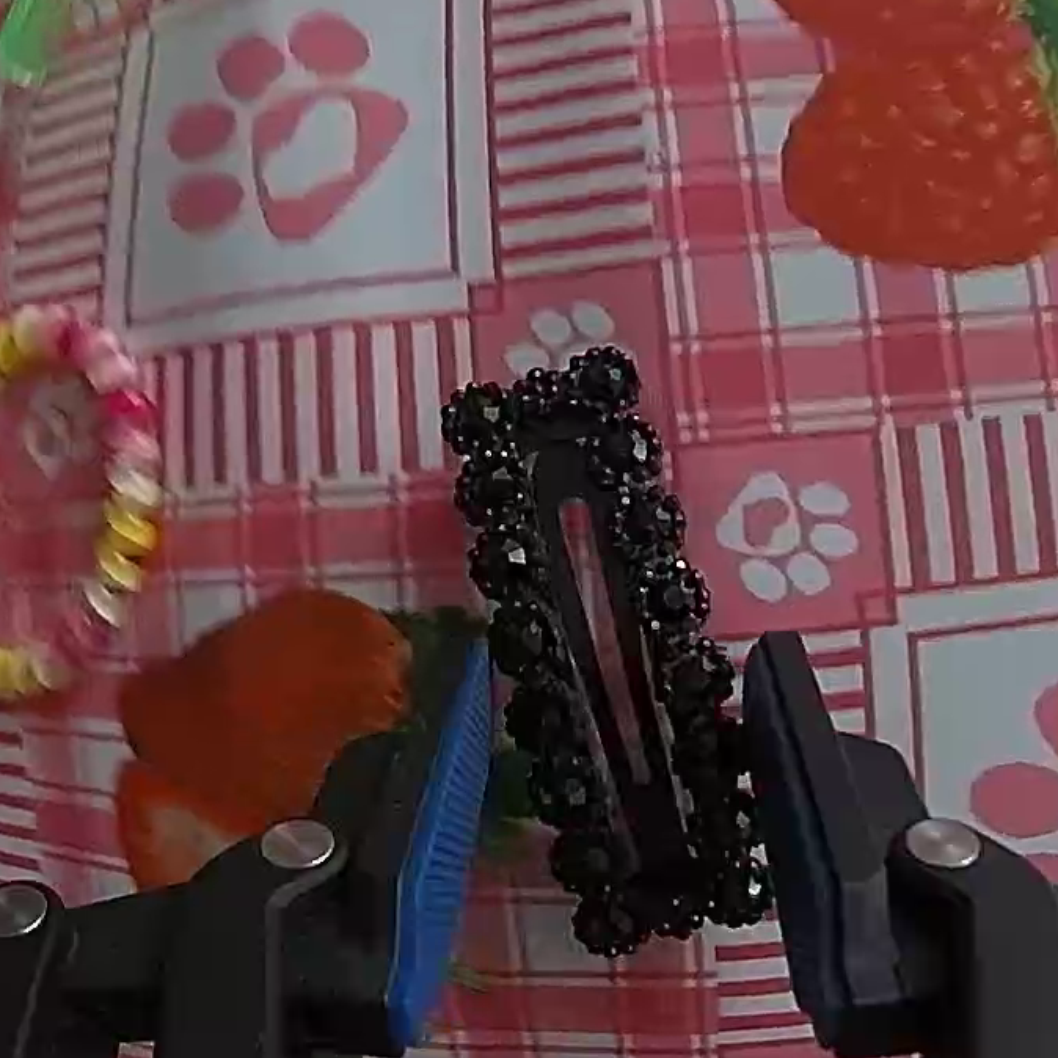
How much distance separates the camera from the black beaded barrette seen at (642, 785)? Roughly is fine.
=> 0.12 m
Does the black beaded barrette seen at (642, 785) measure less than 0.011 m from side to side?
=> No
